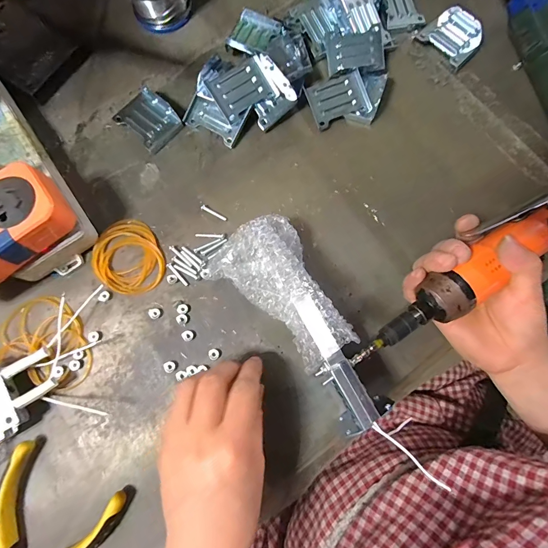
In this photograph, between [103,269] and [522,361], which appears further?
[103,269]

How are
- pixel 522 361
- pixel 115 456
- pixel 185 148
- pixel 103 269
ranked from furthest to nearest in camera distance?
pixel 185 148, pixel 103 269, pixel 115 456, pixel 522 361

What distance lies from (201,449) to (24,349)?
20.5 cm

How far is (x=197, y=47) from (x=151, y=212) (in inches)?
7.88

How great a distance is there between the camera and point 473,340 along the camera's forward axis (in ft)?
0.85

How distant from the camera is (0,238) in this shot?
0.815 feet

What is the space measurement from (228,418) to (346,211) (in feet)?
0.70

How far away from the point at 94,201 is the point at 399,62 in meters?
0.35

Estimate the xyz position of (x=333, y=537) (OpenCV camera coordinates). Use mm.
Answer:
(53, 235, 291)

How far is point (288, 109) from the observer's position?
1.093 ft

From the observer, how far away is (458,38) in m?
0.35

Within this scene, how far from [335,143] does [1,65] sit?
1.171 feet

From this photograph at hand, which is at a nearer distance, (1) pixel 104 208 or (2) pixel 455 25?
(1) pixel 104 208

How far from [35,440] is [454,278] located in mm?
361

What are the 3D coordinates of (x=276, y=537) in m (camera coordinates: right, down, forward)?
(0.003, 0.278, 0.345)

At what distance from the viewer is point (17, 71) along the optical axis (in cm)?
34.2

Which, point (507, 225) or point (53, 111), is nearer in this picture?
point (507, 225)

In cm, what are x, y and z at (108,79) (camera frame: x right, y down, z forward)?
(-17.9, -21.2, 35.6)

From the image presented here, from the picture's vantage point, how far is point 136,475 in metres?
0.27

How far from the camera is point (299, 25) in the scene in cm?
34.8

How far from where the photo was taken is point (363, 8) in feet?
1.14

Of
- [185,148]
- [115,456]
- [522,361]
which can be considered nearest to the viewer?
[522,361]

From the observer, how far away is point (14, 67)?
344mm
